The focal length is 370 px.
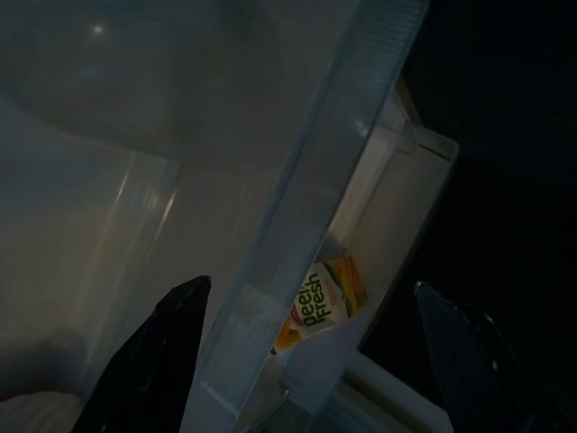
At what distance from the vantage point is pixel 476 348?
0.079 metres

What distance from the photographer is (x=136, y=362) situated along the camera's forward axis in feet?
0.243

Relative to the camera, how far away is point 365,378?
0.819m

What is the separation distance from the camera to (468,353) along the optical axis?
0.271 feet

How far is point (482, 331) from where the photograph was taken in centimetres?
8.2

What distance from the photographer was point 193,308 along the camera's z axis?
97mm

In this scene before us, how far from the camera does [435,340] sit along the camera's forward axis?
99 millimetres

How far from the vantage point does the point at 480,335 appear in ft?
0.265

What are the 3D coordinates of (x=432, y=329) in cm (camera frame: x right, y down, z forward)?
(3.9, 3.1, 10.1)

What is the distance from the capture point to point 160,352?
76 millimetres
